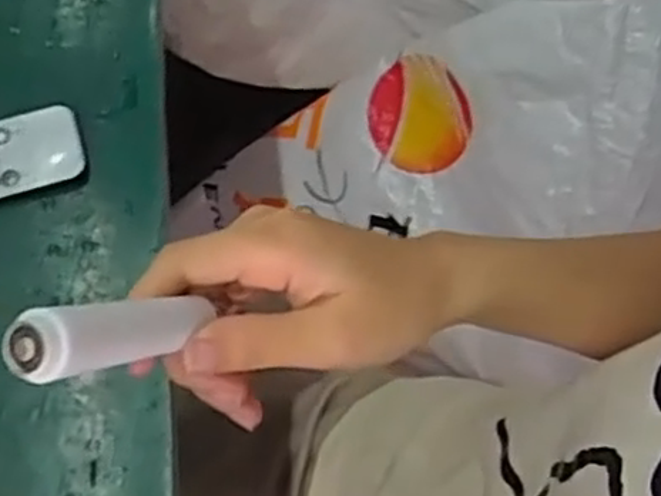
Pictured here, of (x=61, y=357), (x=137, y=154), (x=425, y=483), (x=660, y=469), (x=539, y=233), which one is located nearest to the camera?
(x=61, y=357)

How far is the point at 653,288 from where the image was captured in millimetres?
405

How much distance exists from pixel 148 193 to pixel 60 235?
43 mm

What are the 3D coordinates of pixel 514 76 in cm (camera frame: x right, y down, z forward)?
(12.4, -11.7, 65.9)

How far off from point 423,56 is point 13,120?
0.36 metres

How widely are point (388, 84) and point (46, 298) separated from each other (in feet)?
1.30

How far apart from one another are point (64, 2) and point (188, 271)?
217mm

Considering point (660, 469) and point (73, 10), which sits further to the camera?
point (73, 10)

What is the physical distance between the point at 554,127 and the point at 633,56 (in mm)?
70

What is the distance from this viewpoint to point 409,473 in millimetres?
580

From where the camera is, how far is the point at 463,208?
72.0 centimetres

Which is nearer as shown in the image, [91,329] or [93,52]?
[91,329]

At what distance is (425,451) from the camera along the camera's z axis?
0.58m

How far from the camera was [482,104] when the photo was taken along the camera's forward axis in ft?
2.26

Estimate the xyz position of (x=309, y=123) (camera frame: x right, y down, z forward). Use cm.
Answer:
(-1.7, -10.1, 77.1)

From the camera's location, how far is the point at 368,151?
74.1 centimetres

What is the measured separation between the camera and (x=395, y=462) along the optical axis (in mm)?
588

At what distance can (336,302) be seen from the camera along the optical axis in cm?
32.7

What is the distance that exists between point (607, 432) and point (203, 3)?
45.4 centimetres

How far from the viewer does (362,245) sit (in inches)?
13.36

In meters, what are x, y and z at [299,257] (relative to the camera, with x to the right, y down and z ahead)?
(-0.010, 0.003, 0.321)

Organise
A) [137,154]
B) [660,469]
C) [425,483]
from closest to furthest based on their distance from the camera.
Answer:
1. [660,469]
2. [137,154]
3. [425,483]

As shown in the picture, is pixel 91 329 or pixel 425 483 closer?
pixel 91 329
